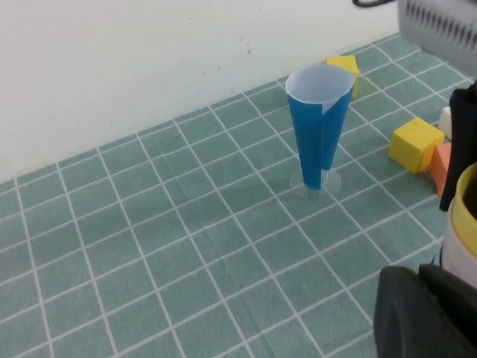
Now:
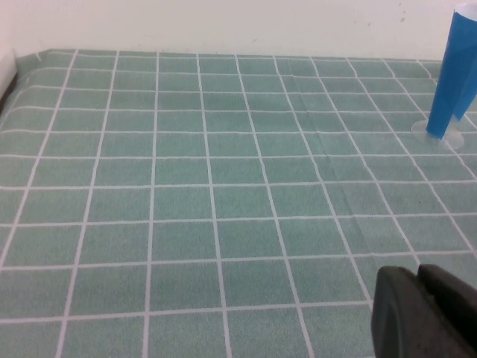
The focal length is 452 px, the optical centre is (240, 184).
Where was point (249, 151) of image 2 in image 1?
[144, 287]
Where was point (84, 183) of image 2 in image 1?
out of view
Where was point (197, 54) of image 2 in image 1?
[57, 164]
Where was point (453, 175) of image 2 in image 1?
[340, 233]
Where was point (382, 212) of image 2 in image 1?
[287, 315]
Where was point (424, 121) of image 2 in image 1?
[300, 169]
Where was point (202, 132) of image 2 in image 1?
[90, 280]
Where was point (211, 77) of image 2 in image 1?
[81, 194]
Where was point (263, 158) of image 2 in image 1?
[160, 290]
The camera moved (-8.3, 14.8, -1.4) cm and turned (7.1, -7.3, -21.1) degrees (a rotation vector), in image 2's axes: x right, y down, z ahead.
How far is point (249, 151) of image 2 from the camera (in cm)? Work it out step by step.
Match in image 1: (144, 287)
Lens distortion: small
With the camera's turn undone = (144, 287) rotated by (-7.1, 7.3, 21.1) degrees = (159, 311)
Shift in y = 311 - 151 = 160 px
Pixels from centre = 311 - 184 = 127 px
Depth = (focal length * move down - pixels from centre * move ahead) / shift = (452 * 14.8 - 127 * (-1.4)) / 160 = (6689.6 - (-177.8)) / 160 = 6867.4 / 160 = 42.9 cm
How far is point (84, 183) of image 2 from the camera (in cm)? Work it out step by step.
Match in image 1: out of view, so can't triangulate
Estimated depth ~ 37.4 cm
